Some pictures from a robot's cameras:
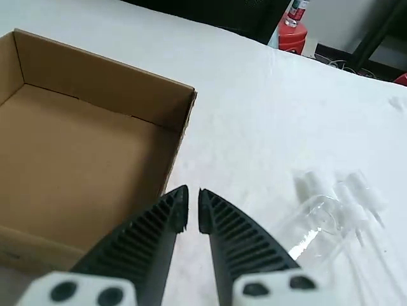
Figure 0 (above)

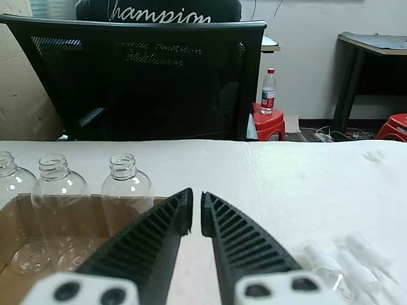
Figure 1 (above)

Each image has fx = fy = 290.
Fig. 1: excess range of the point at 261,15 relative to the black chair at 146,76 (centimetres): 133.2
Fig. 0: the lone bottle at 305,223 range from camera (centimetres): 24.0
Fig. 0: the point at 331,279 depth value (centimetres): 21.6
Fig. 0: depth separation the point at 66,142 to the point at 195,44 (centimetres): 14.8
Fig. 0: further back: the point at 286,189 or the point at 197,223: point at 286,189
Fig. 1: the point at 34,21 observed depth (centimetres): 48.2
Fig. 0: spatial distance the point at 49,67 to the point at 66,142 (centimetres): 6.8
